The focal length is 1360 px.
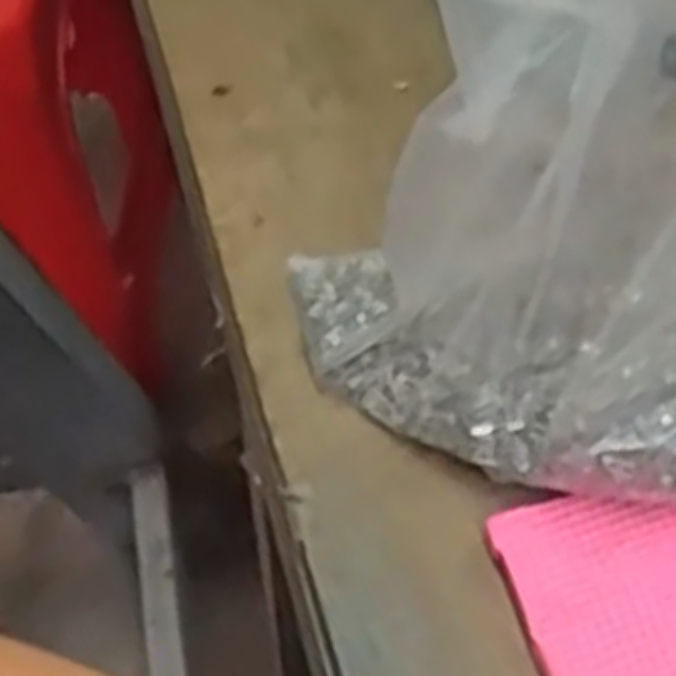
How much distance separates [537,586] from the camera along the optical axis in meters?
0.424

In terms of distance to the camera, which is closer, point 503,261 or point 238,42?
point 503,261

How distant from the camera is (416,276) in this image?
447mm

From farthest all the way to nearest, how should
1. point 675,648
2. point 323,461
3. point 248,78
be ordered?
point 248,78 → point 323,461 → point 675,648

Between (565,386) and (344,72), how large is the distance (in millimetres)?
201

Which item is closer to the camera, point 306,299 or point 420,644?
point 420,644

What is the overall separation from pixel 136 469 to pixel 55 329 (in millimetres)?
213

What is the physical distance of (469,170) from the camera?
1.372 feet

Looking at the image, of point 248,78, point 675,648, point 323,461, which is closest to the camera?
point 675,648

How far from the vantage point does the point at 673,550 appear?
428 millimetres

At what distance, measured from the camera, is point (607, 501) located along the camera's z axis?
0.436 meters

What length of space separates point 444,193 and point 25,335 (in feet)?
1.627

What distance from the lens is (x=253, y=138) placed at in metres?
0.550

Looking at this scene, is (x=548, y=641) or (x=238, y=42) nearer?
(x=548, y=641)

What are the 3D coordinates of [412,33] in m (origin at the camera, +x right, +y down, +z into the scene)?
(0.032, -0.132, 0.581)

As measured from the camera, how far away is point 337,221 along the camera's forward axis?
1.710 feet

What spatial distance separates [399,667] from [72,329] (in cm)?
53.5

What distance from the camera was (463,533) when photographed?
1.476ft

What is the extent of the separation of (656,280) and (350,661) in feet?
0.493

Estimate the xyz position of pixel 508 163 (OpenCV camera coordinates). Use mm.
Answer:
(53, -54, 417)

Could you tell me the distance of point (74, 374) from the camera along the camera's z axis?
921 mm

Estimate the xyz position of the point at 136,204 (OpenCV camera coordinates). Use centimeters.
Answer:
(-17.5, -11.6, 119.8)

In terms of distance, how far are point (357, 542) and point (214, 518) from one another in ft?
2.641
